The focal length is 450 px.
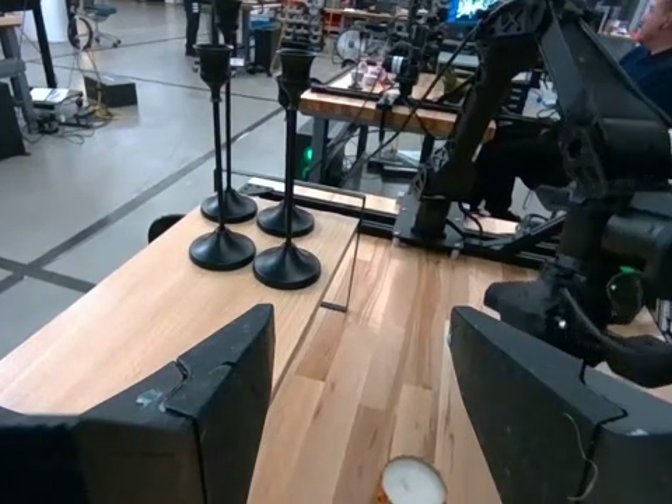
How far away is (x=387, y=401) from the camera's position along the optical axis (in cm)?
52.3

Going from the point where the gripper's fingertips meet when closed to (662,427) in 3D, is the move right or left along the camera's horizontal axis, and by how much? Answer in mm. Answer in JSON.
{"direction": "right", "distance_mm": 33}

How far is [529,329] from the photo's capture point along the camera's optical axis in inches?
16.34

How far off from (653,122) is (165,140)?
3.805 m

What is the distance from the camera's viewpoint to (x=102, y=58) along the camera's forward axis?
5.185m

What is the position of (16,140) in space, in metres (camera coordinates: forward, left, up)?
(3.148, 2.286, 0.795)

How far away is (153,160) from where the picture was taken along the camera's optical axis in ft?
10.979

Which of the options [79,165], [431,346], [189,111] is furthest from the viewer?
[189,111]

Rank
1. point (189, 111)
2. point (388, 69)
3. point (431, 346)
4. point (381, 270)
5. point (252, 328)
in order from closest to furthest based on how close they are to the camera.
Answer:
1. point (252, 328)
2. point (431, 346)
3. point (381, 270)
4. point (388, 69)
5. point (189, 111)

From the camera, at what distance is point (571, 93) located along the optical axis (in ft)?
1.429

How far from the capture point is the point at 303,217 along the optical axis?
0.544 metres

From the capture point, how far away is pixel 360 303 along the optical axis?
2.225ft

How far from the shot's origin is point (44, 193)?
2.733m

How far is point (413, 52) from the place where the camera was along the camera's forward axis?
5.586ft

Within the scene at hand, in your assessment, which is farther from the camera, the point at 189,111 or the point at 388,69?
the point at 189,111

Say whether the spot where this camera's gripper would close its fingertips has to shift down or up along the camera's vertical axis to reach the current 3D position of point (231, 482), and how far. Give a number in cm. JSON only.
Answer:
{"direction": "down", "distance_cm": 1.8}

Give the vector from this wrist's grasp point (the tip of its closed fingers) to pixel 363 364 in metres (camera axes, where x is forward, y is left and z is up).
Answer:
(0.458, -0.027, -0.121)

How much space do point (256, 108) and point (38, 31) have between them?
2037 millimetres

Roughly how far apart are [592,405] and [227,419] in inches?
2.08

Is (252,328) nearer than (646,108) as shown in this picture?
Yes

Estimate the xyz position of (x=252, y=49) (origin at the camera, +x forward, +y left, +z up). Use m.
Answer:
(6.129, 1.137, 2.750)

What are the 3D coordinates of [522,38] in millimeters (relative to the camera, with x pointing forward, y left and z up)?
(541, -221, 253)

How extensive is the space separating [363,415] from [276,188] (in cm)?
55.3

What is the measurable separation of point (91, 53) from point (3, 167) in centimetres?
280.3

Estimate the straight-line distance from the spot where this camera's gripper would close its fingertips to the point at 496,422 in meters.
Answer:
0.036

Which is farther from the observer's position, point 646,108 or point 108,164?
point 108,164

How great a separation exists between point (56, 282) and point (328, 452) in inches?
78.66
